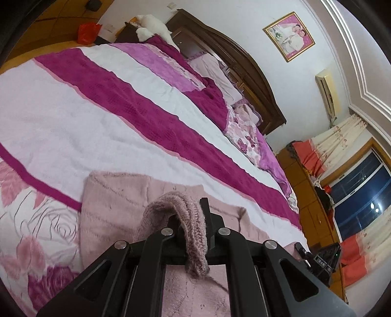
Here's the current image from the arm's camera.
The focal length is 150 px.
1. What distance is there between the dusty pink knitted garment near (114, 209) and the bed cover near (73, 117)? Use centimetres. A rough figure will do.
About 17 cm
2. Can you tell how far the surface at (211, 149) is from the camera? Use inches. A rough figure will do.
About 20 in
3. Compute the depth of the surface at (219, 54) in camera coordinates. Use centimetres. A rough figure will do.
About 136 cm
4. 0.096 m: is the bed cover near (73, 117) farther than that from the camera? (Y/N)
Y
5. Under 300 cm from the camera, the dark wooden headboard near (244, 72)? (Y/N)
Y
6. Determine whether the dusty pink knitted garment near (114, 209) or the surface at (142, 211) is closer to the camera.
The dusty pink knitted garment near (114, 209)
